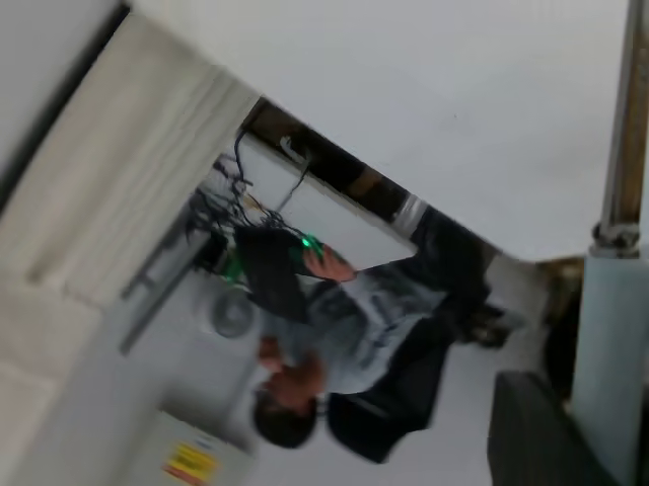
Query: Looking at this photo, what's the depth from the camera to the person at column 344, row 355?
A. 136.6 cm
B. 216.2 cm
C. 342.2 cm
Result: B.
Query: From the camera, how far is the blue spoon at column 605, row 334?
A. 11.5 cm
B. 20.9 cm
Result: A.
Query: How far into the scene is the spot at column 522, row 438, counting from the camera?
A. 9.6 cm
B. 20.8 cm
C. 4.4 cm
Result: A.
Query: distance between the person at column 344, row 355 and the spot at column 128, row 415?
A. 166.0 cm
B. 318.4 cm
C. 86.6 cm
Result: A.
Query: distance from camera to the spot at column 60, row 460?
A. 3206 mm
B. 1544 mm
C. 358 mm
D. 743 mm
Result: A.
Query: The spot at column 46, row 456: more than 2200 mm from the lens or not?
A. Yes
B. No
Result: A.
